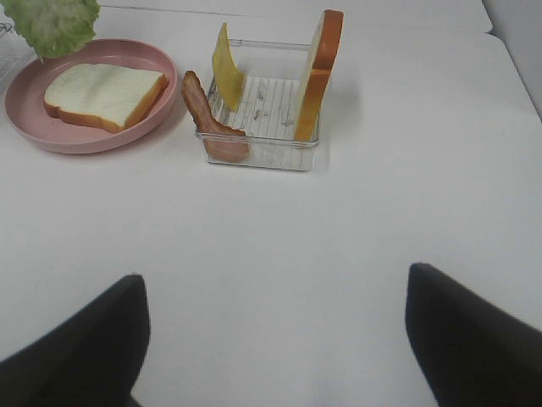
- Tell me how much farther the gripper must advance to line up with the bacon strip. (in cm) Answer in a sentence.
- Counting only the direction the gripper points, the bacon strip is ahead of the jaw tips by 34.6 cm.
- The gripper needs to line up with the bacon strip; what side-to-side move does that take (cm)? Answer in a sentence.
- Lining my fingers up with the bacon strip takes a sideways move of 3.7 cm to the left.
